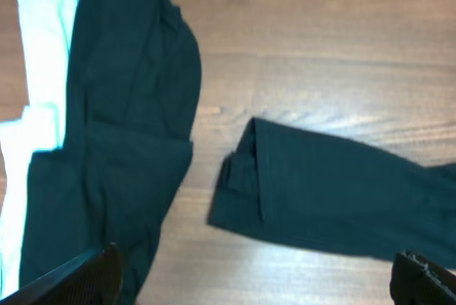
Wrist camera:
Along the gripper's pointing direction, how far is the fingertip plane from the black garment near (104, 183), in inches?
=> roughly 12.0 in
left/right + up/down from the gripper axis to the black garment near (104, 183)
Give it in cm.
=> left by 20.8 cm / down by 17.4 cm
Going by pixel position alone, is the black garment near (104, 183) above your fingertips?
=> yes
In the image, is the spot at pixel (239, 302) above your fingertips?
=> no
